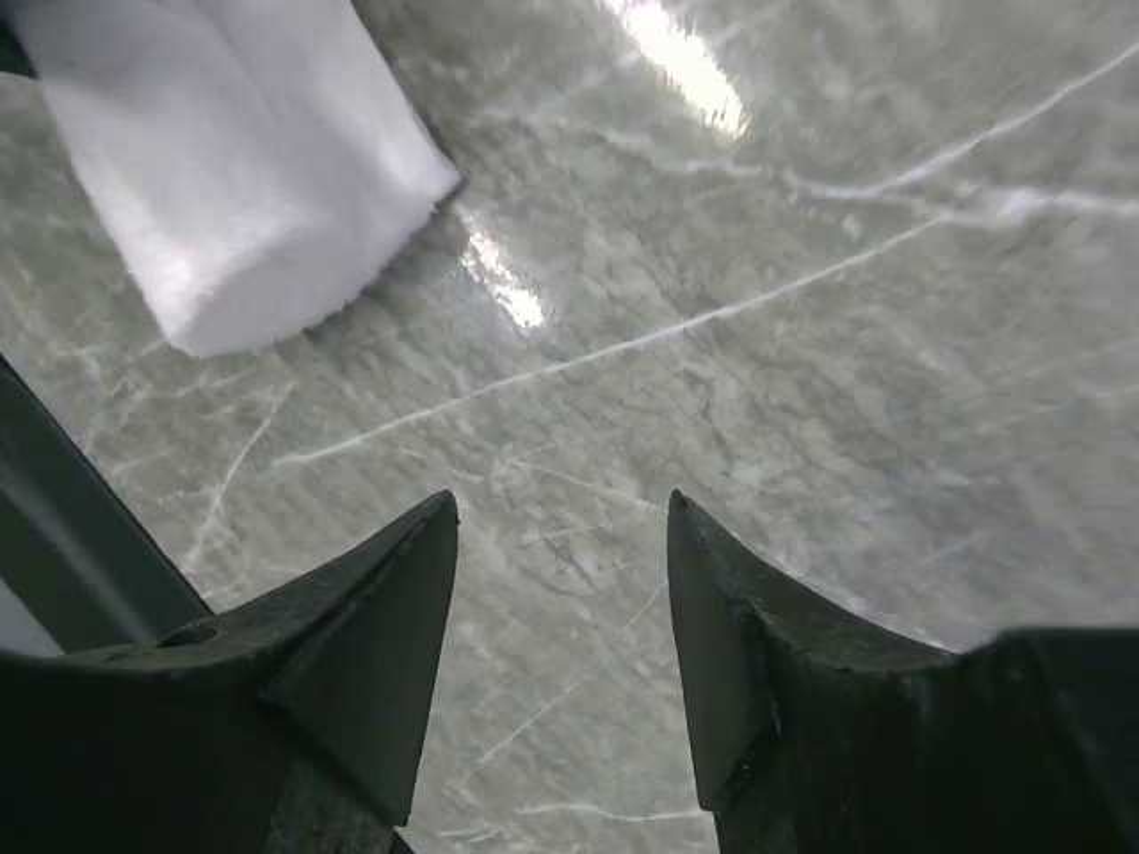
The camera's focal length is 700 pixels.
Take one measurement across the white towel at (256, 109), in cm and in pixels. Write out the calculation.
True size ≈ 12.9 cm
Endpoints: (92, 200), (373, 46)
Size in the image = √((373 - 92)² + (200 - 46)²) = 320 px
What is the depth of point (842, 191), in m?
0.264
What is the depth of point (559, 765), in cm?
35.8
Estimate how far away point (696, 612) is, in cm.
10.7
